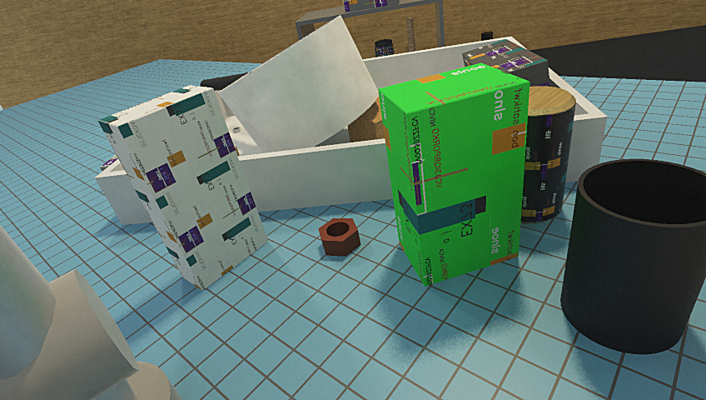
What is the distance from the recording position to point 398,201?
0.36m

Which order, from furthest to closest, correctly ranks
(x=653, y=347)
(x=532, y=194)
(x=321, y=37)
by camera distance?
1. (x=321, y=37)
2. (x=532, y=194)
3. (x=653, y=347)

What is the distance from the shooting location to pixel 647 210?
0.29 metres

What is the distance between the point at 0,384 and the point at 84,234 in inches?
15.91

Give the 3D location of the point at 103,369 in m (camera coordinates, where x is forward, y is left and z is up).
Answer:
(0.216, 0.135, -0.092)

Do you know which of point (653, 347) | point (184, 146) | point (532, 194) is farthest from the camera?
point (532, 194)

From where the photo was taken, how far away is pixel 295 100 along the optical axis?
48.8 centimetres

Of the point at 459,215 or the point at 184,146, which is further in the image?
the point at 184,146

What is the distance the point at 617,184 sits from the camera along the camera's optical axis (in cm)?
28.6

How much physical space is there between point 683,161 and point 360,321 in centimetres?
41.0

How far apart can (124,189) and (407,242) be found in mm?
376

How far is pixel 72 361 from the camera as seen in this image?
206 millimetres

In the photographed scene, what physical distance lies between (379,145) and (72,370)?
334 mm

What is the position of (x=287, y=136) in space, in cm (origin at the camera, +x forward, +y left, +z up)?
(51.2, 8.4, 8.2)

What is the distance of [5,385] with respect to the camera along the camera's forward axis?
0.19 meters

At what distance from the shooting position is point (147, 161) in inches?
13.06

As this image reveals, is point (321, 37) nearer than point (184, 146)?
No

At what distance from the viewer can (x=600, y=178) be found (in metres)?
0.28

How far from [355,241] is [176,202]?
0.17 m

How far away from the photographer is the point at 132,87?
132.0cm

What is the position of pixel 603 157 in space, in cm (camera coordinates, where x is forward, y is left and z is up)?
(48.3, -30.3, 5.1)

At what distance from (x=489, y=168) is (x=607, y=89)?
19.11 inches
